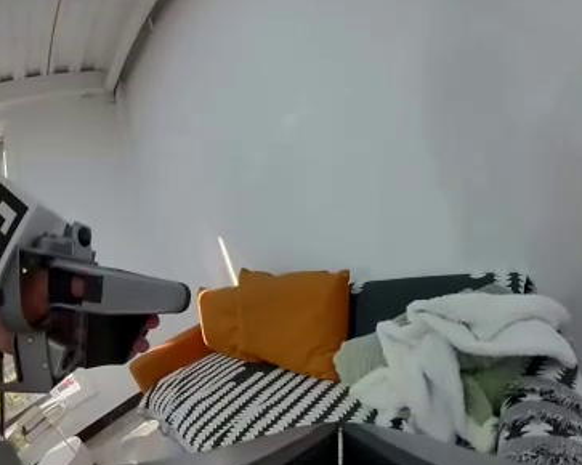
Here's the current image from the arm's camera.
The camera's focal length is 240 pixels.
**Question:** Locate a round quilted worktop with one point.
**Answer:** not in view

**Question:** Locate an orange cushion and estimate the distance from the camera (centimeters).
**Answer:** 289,316, 79.9cm

**Question:** Between the surface at 133,226 and the surface at 342,156, what's the distance?
**Answer:** approx. 201.6cm

**Question:** Any blanket in view? Yes or no?
**Answer:** yes

**Question:** Which one is closer up, the surface at 545,452 or the surface at 295,76?
**Answer:** the surface at 545,452

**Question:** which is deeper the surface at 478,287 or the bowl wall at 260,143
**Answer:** no bowl wall in view

